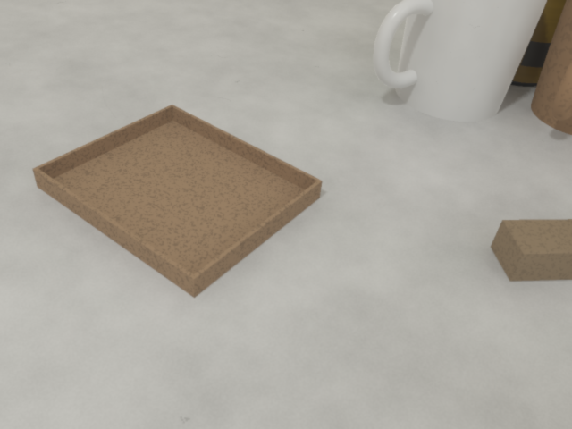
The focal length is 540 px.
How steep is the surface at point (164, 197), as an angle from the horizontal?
0°.

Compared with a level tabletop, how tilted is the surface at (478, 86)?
87°.

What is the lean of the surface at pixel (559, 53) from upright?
3°.

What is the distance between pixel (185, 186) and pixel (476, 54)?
19.7 cm.

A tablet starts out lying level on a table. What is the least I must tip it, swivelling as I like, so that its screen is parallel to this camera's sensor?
50°.

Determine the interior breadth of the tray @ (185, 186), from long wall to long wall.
9.0 cm.

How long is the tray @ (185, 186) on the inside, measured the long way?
10.8 cm.

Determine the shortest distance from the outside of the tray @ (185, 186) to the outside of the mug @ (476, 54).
9.9 cm.

